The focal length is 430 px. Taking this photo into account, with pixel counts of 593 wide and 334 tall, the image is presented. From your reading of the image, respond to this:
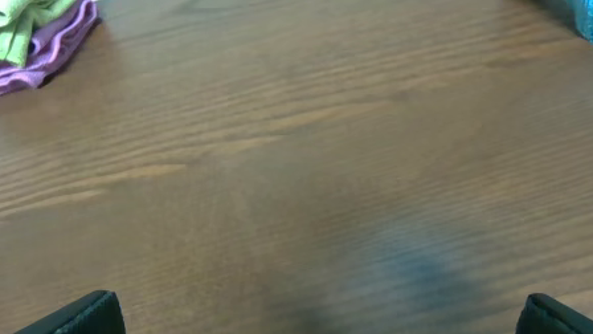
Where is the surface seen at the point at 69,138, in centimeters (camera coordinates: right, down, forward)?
(-19.4, -2.4, 37.4)

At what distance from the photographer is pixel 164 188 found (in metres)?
0.31

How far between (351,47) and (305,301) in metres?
0.24

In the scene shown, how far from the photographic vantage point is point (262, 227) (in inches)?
10.65

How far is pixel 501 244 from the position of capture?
228mm

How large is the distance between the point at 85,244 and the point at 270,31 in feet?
0.84

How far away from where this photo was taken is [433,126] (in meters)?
0.30

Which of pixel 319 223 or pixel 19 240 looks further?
pixel 19 240

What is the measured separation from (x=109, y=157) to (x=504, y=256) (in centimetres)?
29.2

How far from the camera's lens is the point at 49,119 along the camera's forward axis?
0.40 metres

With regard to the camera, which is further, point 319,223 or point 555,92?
point 555,92

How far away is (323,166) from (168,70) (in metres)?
0.21

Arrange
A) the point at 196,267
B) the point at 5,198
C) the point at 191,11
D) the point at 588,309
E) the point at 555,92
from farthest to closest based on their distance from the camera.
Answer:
the point at 191,11, the point at 5,198, the point at 555,92, the point at 196,267, the point at 588,309

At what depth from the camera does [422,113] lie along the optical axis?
30.7cm

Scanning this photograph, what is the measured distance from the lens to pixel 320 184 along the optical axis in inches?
11.13

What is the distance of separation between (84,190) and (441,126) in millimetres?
266

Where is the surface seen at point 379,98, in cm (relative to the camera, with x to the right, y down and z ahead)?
(6.4, -5.2, 32.6)

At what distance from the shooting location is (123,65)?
0.44 m

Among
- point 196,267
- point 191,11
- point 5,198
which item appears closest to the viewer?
point 196,267

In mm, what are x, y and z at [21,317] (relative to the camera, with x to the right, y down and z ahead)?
(-165, 90, 264)

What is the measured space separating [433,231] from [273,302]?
98 millimetres

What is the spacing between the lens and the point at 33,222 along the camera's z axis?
1.039 ft

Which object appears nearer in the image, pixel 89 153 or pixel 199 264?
pixel 199 264
